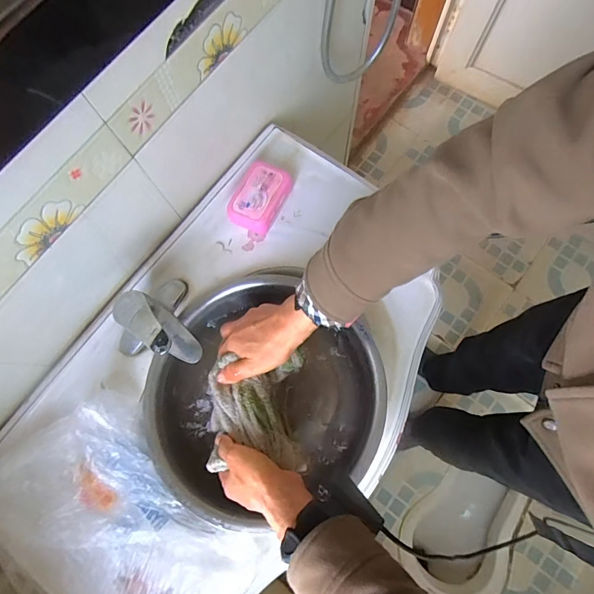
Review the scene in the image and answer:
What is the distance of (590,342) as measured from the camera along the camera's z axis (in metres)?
0.23

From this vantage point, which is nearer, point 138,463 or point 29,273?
point 29,273

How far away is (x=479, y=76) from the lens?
4.642ft

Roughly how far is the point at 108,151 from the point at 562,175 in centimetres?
42.8

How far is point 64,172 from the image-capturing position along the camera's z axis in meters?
0.39

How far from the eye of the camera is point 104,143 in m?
0.41

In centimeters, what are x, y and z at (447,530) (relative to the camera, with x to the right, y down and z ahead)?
(53.9, 83.4, 134.5)

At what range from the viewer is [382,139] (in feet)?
4.75

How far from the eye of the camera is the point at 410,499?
1.18 meters

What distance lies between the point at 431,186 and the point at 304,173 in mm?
392

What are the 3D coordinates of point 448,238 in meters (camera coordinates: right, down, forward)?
(0.127, -0.049, 0.315)

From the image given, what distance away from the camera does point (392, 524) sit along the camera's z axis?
3.738 ft

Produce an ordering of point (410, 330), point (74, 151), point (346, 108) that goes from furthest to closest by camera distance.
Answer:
point (346, 108), point (410, 330), point (74, 151)

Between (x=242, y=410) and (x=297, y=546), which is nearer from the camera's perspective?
(x=297, y=546)

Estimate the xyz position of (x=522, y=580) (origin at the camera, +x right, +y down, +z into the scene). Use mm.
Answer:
(673, 847, 1121)

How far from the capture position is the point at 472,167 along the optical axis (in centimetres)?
28.0

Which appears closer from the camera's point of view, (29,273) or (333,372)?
(29,273)

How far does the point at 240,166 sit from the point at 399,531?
3.717ft

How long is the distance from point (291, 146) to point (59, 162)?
14.95 inches

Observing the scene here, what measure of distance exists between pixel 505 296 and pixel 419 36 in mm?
1062

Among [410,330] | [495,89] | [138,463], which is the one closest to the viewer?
[138,463]

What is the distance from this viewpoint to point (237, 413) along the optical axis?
0.46 meters

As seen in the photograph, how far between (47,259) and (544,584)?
59.67 inches
